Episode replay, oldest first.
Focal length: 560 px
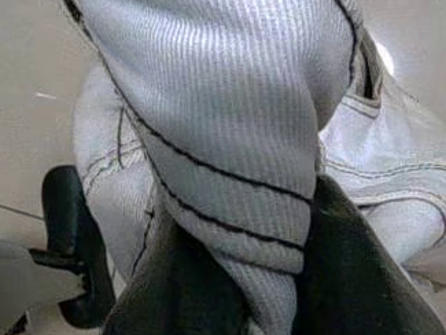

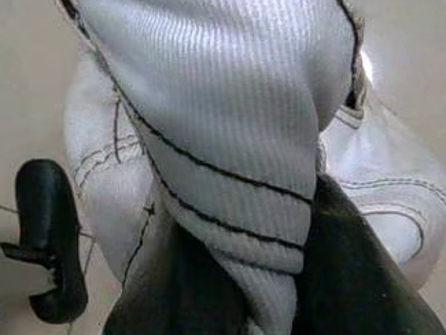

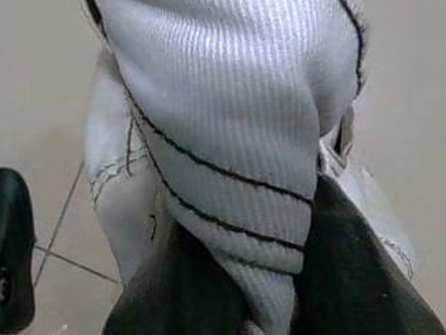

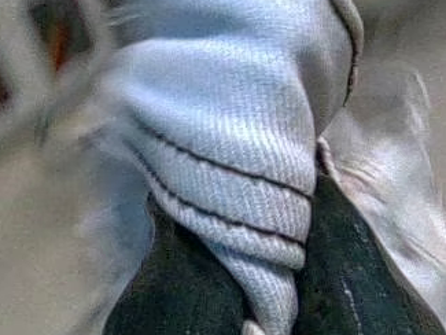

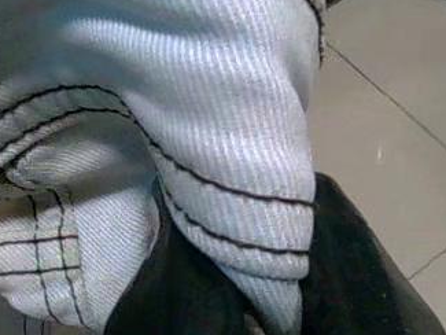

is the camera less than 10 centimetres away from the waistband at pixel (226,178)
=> Yes
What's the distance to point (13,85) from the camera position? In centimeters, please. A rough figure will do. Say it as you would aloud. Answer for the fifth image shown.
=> Eight centimetres
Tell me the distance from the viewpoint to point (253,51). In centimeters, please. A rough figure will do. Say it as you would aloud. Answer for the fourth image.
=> Seven centimetres
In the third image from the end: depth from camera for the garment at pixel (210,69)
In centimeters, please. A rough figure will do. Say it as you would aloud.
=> Six centimetres
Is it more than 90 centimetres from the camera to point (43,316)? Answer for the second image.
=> No
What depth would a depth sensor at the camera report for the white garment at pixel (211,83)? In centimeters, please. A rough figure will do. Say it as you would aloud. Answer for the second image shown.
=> Six centimetres
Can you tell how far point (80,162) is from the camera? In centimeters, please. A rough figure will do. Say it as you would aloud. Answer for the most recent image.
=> Nine centimetres
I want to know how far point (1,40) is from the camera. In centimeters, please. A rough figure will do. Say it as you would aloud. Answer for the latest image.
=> Seven centimetres
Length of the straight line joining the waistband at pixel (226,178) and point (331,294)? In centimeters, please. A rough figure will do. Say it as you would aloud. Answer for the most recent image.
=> Two centimetres
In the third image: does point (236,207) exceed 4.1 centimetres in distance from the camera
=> Yes
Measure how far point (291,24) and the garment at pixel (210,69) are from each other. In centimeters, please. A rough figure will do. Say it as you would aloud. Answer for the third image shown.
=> One centimetre
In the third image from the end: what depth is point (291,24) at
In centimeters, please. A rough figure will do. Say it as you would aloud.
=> Six centimetres
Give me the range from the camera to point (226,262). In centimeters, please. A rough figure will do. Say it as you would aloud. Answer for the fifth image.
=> Six centimetres
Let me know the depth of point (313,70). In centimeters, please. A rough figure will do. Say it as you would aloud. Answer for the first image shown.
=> Six centimetres
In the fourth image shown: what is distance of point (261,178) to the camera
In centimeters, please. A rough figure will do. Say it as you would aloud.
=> Six centimetres
